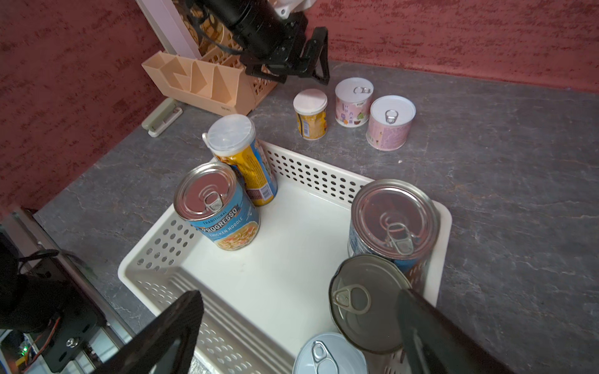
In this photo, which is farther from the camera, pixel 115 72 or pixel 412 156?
pixel 115 72

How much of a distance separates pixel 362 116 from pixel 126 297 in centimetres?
51.3

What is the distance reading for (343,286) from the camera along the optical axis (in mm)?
195

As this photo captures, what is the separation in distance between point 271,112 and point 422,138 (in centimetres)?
33.9

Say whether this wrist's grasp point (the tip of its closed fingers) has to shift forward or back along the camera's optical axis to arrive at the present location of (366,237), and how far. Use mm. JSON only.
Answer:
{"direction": "forward", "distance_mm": 119}

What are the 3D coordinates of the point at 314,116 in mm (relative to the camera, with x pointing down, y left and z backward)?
(-119, -36, -401)

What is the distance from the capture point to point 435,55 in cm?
51.3

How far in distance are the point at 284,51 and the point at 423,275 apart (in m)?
0.299

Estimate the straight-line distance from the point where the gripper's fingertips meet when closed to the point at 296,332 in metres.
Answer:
0.218

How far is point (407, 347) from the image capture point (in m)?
0.086

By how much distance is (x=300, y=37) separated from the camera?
0.914ft

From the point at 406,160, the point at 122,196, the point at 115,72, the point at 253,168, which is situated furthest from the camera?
the point at 115,72

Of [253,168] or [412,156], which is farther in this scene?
[412,156]

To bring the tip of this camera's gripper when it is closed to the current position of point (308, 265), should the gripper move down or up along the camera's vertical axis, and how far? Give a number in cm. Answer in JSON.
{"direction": "down", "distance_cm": 6.3}

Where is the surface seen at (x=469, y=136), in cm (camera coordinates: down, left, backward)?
(-8.1, -32.6, -39.3)

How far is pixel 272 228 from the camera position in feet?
1.160

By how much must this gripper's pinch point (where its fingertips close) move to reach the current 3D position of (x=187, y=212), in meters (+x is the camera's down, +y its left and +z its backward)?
(-0.016, 0.137, -0.169)

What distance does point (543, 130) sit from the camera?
0.374 metres

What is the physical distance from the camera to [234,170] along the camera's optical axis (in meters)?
0.311

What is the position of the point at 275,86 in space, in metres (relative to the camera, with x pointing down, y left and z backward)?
(-0.252, 0.056, -0.585)

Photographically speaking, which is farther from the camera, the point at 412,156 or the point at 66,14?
the point at 66,14

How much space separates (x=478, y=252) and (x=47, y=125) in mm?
872

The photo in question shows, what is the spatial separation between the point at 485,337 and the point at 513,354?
0.025 m

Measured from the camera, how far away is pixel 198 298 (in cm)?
9.6

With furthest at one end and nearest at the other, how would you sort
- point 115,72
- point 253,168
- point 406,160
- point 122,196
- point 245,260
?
point 115,72
point 122,196
point 406,160
point 245,260
point 253,168

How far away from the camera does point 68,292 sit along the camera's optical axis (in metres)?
0.337

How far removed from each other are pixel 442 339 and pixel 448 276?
0.900 ft
